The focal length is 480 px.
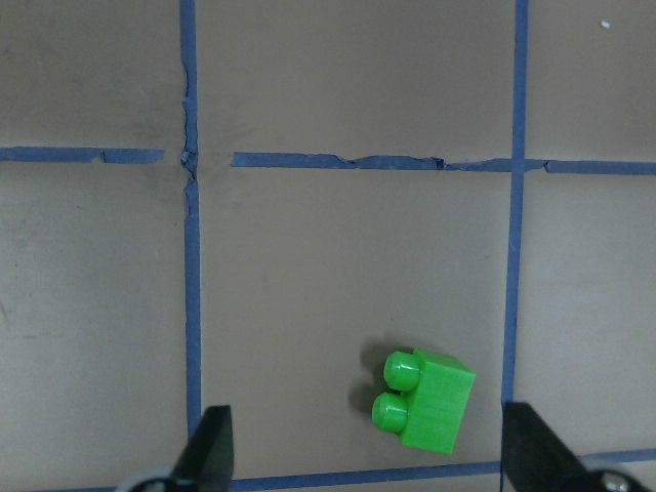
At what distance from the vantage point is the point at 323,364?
0.356 metres

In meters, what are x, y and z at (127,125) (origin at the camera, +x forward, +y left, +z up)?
(0.321, 0.136, 0.082)

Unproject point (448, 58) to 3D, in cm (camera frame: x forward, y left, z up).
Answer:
(34.3, -8.6, 13.6)

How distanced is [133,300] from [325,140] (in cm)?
17.6

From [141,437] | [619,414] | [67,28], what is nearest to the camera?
[67,28]

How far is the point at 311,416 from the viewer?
1.180ft

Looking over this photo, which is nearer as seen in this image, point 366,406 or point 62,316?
point 62,316

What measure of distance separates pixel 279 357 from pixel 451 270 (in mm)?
144

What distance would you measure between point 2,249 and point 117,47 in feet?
0.513

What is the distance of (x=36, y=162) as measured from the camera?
31.6cm

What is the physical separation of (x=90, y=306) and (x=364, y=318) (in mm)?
194

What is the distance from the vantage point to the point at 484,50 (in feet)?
1.133

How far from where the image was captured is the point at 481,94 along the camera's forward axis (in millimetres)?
349

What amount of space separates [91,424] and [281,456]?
13.9 cm

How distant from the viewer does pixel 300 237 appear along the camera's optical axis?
344mm

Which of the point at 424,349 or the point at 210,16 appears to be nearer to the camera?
the point at 210,16

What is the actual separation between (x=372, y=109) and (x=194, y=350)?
0.215 meters

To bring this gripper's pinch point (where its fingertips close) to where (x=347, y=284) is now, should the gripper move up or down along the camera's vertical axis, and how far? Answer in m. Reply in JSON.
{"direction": "up", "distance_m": 0.030}

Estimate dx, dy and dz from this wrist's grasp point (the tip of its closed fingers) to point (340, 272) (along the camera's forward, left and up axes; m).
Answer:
(0.189, 0.004, 0.040)

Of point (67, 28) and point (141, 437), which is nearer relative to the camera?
point (67, 28)

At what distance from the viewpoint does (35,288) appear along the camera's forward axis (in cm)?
32.5

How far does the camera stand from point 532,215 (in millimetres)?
362

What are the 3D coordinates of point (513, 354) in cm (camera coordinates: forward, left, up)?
(37.2, -14.4, -8.4)

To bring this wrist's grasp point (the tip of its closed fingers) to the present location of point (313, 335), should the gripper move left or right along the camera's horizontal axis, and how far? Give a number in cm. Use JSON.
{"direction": "left", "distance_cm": 2.4}

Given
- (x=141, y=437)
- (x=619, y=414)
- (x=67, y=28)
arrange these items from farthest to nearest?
1. (x=619, y=414)
2. (x=141, y=437)
3. (x=67, y=28)

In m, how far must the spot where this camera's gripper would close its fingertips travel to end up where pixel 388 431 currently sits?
0.197

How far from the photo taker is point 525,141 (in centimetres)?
35.5
